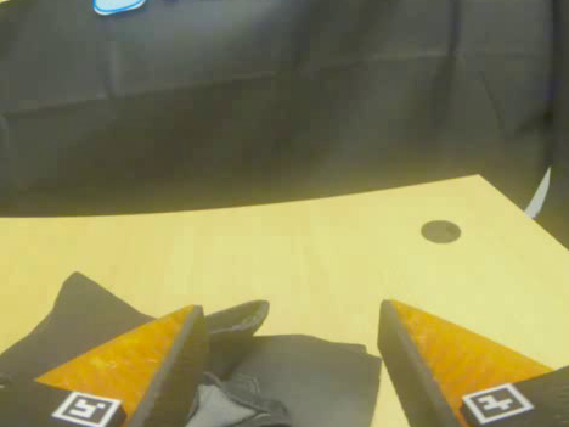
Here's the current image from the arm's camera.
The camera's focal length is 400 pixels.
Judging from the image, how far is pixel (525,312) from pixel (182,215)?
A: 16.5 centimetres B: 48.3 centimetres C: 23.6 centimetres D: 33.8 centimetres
B: 48.3 centimetres
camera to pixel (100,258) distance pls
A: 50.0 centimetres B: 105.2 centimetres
A: 50.0 centimetres
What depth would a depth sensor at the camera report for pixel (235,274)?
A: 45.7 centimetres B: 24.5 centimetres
A: 45.7 centimetres
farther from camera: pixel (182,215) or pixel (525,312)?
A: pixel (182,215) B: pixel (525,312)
A: pixel (182,215)
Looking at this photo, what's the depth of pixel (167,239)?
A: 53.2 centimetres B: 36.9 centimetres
A: 53.2 centimetres
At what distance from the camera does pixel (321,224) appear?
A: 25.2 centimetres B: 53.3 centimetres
B: 53.3 centimetres
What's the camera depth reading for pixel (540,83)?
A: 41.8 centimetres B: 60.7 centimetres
B: 60.7 centimetres
